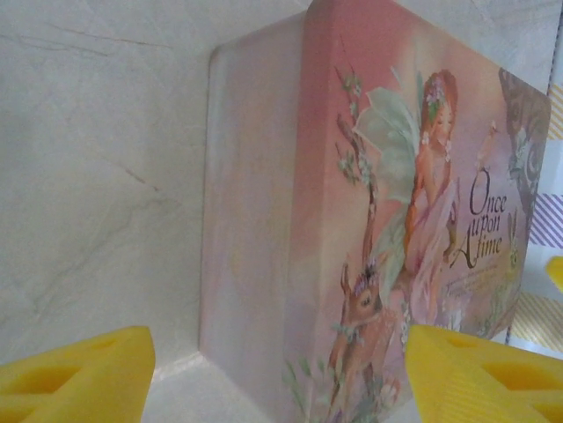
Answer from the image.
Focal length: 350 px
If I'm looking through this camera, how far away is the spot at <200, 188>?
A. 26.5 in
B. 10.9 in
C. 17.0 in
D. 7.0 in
D

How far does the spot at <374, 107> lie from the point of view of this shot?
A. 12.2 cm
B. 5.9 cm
A

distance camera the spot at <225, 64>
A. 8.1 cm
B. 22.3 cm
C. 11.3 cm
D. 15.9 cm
D

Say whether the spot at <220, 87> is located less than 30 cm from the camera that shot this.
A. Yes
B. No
A

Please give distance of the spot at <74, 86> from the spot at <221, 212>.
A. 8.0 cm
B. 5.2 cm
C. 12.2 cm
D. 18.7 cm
A

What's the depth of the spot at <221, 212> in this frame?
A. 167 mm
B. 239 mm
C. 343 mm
A

